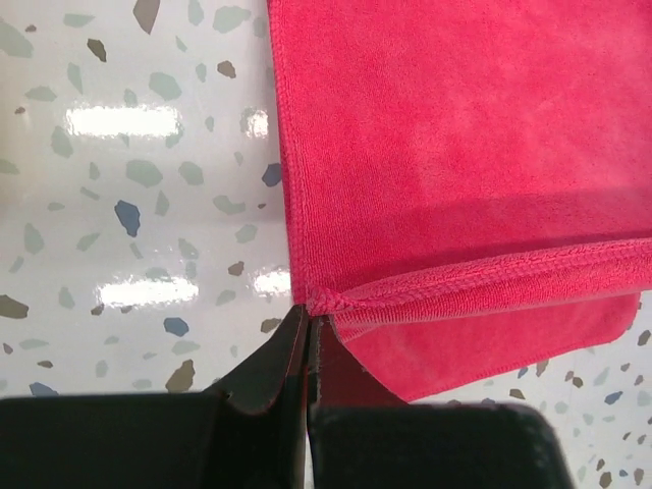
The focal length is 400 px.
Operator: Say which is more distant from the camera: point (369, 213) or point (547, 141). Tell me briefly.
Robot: I'd go with point (547, 141).
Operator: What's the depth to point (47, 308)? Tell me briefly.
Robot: 23.1 cm or so.
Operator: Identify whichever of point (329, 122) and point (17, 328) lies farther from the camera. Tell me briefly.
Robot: point (17, 328)
